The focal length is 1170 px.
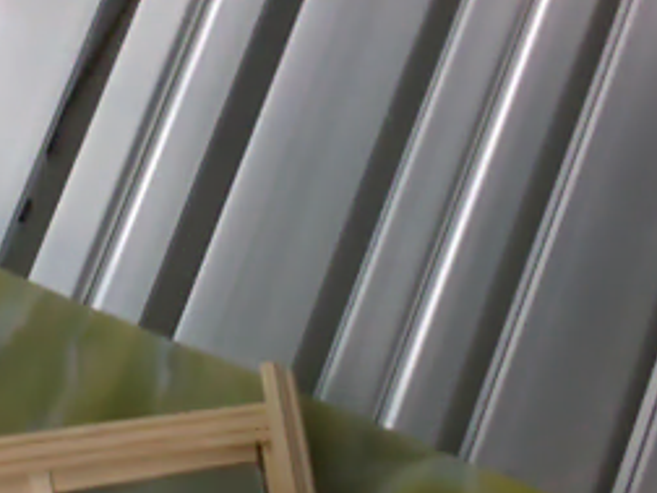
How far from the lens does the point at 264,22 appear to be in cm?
30.8

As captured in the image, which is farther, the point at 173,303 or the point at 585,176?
the point at 585,176

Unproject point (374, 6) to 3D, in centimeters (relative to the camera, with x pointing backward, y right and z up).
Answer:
(-31.4, 1.2, 6.3)

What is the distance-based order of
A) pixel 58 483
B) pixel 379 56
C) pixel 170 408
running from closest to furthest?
pixel 58 483 → pixel 170 408 → pixel 379 56

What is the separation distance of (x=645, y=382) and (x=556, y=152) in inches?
2.44

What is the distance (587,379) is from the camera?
0.313 meters

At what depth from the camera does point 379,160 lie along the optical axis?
0.310 metres

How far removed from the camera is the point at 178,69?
0.997 ft

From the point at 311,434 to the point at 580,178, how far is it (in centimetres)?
9.6

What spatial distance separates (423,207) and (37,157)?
3.94 inches

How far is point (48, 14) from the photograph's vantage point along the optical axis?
0.299 m

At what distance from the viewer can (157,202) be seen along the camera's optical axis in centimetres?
29.9

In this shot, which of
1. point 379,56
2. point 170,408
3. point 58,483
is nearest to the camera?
point 58,483

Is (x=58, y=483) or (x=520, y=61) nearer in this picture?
(x=58, y=483)

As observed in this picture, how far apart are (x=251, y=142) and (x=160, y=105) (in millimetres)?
25

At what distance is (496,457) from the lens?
0.306 m

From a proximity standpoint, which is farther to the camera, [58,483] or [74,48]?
[74,48]

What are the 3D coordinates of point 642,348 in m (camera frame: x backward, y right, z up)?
(-0.316, 0.078, -0.026)

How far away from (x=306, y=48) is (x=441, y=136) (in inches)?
1.65

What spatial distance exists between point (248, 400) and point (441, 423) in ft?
0.161

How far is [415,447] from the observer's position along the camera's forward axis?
301 mm

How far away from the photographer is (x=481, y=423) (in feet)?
1.006

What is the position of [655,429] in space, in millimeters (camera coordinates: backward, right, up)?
(-314, 81, -46)
